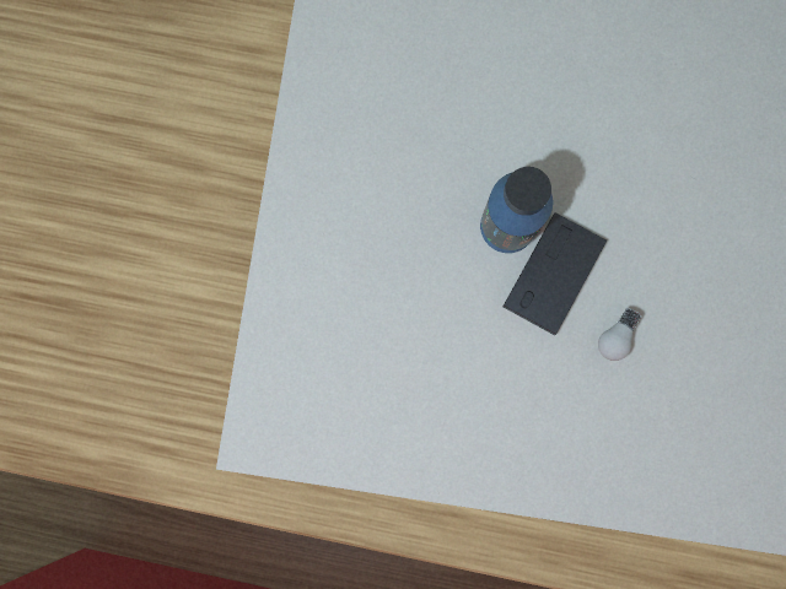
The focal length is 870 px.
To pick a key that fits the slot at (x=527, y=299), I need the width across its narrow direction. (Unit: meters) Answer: 0.007
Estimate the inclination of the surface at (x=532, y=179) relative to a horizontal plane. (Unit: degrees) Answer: 0
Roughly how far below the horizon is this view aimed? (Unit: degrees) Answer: 83
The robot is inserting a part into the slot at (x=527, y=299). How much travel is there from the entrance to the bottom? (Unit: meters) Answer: 0.006
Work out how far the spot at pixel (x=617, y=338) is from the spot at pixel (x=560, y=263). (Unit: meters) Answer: 0.072
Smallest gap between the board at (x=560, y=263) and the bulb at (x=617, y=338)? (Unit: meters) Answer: 0.030
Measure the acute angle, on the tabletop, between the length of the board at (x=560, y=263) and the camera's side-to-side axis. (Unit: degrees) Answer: 61
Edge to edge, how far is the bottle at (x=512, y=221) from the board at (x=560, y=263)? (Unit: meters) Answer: 0.005
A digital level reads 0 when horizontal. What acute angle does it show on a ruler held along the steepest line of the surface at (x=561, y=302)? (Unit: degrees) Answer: 0
